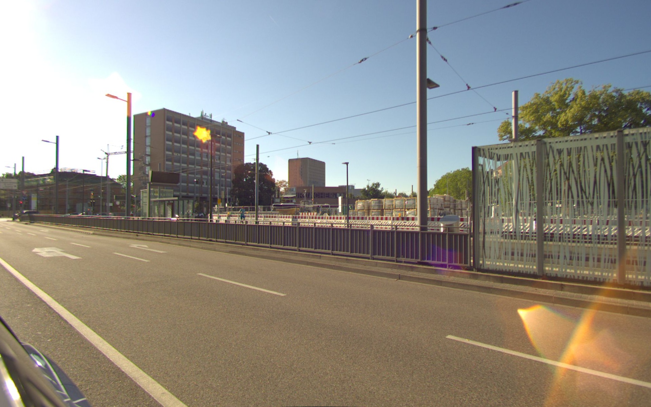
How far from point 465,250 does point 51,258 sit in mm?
11866

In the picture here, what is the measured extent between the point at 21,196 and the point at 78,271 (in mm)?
57092

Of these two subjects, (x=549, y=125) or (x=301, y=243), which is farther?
(x=549, y=125)

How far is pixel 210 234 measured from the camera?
47.7 feet

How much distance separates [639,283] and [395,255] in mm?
4527

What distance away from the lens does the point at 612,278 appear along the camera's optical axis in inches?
235

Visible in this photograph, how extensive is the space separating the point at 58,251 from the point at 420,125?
44.5ft

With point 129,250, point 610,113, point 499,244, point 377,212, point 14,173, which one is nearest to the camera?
point 499,244

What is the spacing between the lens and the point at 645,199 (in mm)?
5553

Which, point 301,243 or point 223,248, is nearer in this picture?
point 301,243

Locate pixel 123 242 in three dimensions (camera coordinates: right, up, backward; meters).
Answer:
(-10.24, -2.02, -17.59)

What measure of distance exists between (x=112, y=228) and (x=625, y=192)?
84.2 feet

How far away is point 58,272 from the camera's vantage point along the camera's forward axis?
794cm

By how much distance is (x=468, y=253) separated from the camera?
7.46 m

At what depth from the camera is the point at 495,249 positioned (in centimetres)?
709

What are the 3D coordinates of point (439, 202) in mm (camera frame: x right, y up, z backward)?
(8724, -18, -24714)

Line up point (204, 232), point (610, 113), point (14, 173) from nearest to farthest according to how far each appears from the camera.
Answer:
point (204, 232) < point (610, 113) < point (14, 173)

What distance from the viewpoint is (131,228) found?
20.6 meters

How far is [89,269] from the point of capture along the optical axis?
8598 mm

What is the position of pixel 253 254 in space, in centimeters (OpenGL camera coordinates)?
(-231, -174, -1170)

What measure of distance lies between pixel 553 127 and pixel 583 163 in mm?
53669

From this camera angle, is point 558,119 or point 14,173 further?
point 14,173

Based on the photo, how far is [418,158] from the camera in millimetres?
8371
